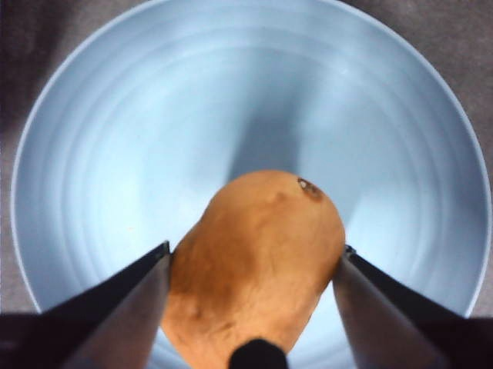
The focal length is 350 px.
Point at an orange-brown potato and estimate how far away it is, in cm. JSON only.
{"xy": [254, 265], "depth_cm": 10.0}
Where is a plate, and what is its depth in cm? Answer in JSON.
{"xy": [186, 96], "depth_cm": 15.7}
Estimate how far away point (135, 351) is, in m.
0.097
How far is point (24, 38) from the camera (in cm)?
16.4
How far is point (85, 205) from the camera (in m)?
0.172
